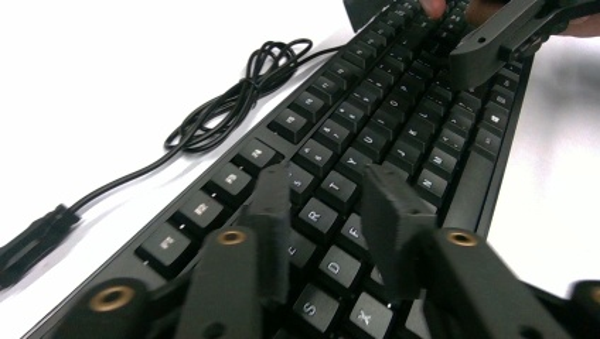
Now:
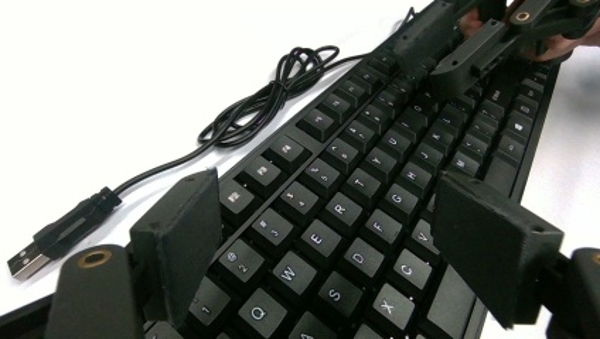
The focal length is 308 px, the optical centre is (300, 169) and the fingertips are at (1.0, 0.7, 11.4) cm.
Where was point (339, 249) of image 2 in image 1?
[314, 259]
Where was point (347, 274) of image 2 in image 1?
[322, 285]
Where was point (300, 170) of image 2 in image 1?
[272, 175]
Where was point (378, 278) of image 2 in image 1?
[355, 287]
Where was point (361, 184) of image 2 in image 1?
[336, 187]
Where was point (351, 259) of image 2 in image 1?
[326, 269]
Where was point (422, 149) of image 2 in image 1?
[398, 146]
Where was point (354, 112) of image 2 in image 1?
[328, 110]
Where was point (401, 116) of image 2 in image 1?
[376, 112]
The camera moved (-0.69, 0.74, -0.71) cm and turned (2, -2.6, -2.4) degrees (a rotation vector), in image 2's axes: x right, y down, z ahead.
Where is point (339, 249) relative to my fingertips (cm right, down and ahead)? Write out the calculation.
In image 1: (314, 259)
Lens distortion: small
Corrected for the turn = (314, 259) rotated by (-2, 2.6, 2.4) degrees = (324, 272)
Parallax in y = 272 - 249 = 23 px
Pixels from centre = 272 - 169 = 103 px
Depth = (focal length * move down - pixels from centre * move ahead) / parallax = (308 * 0.74 - 103 * (-0.71)) / 23 = (227.92 - (-73.13)) / 23 = 301.05 / 23 = 13.1 cm
Right of the camera = (x - centre x) * depth / focal length = (339 - 300) * 13.1 / 308 = 1.7 cm
Down from the camera = (y - centre y) * depth / focal length = (249 - 169) * 13.1 / 308 = 3.4 cm
From the fingertips = (right, down, depth) - fingertips = (1.7, 3.4, 13.1) - (1.0, 0.7, 11.4) = (0.7, 2.7, 1.7) cm
Between the fingers? no
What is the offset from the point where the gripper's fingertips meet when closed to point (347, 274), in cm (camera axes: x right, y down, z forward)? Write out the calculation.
In image 1: (322, 285)
Lens distortion: small
Corrected for the turn = (322, 285) rotated by (-2, 2.6, 2.4) degrees = (331, 299)
Parallax in y = 299 - 274 = 25 px
Pixels from centre = 299 - 169 = 130 px
Depth = (focal length * move down - pixels from centre * move ahead) / parallax = (308 * 0.74 - 130 * (-0.71)) / 25 = (227.92 - (-92.3)) / 25 = 320.22 / 25 = 12.8 cm
Right of the camera = (x - centre x) * depth / focal length = (347 - 300) * 12.8 / 308 = 2.0 cm
Down from the camera = (y - centre y) * depth / focal length = (274 - 169) * 12.8 / 308 = 4.4 cm
From the fingertips = (right, down, depth) - fingertips = (2.0, 4.4, 12.8) - (1.0, 0.7, 11.4) = (1.0, 3.7, 1.4) cm
Between the fingers? no
